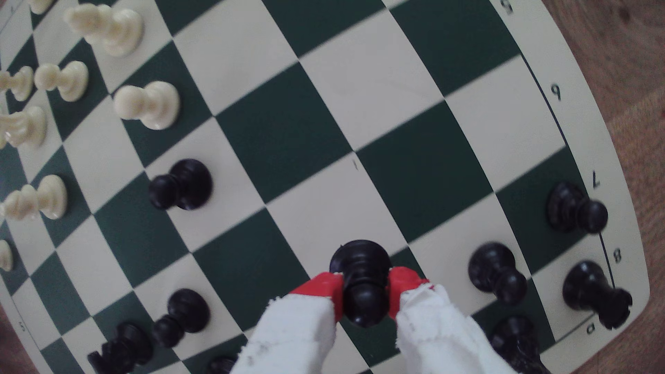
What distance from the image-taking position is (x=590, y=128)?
0.142m

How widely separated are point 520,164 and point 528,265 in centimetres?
3.9

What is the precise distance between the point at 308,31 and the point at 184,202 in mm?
74

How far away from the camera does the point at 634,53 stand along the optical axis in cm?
13.7

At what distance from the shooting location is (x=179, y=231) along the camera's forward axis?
0.152 metres

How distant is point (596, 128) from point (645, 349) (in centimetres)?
12.7

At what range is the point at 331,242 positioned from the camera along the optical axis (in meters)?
0.150

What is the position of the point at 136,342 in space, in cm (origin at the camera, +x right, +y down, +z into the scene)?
(-9.2, 6.4, 15.3)

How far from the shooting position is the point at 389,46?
0.461 feet

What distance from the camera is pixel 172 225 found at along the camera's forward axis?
152mm

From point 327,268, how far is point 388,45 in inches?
3.23

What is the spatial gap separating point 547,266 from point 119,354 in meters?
0.177

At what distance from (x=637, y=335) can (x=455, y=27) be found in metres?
0.172

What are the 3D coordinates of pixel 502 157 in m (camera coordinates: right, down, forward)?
(0.055, -0.014, 0.144)

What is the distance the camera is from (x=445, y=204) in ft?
0.483

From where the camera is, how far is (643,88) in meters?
0.139

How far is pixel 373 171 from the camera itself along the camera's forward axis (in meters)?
0.147

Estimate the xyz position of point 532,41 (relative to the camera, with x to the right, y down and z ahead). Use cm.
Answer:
(6.9, -5.9, 13.8)
